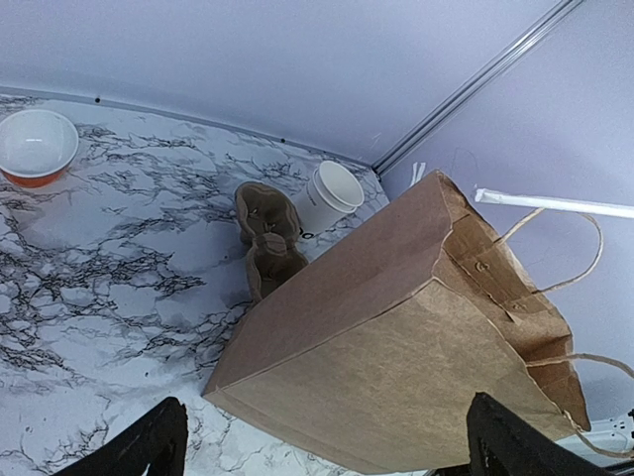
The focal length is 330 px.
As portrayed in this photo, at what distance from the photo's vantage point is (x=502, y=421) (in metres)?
0.071

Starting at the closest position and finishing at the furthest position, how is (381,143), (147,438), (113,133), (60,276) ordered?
(147,438) → (60,276) → (113,133) → (381,143)

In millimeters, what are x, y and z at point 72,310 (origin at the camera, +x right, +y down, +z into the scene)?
(-267, 71, 283)

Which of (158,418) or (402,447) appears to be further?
(402,447)

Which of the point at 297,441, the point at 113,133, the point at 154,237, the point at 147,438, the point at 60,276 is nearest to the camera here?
the point at 147,438

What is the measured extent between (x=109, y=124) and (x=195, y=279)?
292 millimetres

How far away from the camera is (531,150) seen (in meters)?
0.666

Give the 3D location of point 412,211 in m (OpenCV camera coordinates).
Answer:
(0.059, -0.022, 0.216)

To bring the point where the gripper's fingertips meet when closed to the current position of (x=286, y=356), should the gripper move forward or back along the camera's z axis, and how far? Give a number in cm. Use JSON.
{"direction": "forward", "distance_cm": 12.5}

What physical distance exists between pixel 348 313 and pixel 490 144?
0.743m

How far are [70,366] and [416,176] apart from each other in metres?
0.884

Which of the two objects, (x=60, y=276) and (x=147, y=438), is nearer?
(x=147, y=438)

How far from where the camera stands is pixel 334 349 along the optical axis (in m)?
0.193

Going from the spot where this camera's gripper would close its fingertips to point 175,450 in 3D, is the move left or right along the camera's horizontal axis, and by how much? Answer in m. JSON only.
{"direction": "left", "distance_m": 0.047}

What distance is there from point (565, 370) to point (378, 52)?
0.634 meters

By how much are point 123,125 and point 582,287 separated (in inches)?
36.90

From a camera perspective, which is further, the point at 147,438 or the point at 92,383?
the point at 92,383

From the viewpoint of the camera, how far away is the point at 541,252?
65.0cm

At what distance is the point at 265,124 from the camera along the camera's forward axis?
0.682m

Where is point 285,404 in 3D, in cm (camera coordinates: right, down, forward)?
(-3.3, 13.8, 26.6)

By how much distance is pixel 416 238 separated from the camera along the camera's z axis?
0.194 m

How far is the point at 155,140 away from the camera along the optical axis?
476mm

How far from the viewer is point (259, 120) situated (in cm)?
66.4

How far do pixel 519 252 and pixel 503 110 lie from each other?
0.355m

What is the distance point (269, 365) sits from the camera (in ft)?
0.758

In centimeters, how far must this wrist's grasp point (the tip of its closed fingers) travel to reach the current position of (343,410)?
17.4

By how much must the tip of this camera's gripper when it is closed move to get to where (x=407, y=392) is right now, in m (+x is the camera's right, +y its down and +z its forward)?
(0.056, 0.047, 0.115)
